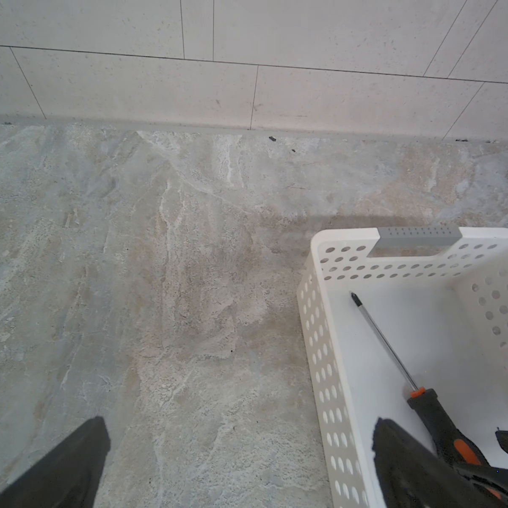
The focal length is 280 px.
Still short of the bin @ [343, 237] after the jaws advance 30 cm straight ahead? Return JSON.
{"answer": false}
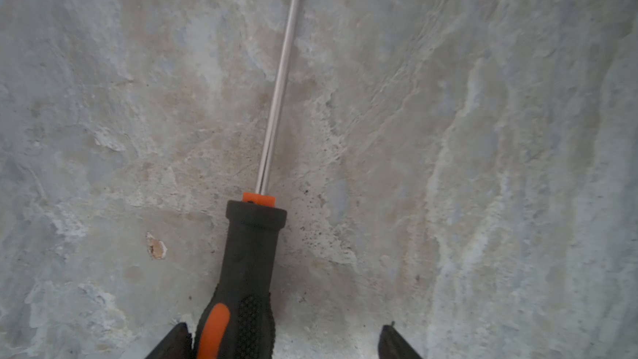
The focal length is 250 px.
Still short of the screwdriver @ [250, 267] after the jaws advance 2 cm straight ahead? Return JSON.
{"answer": false}
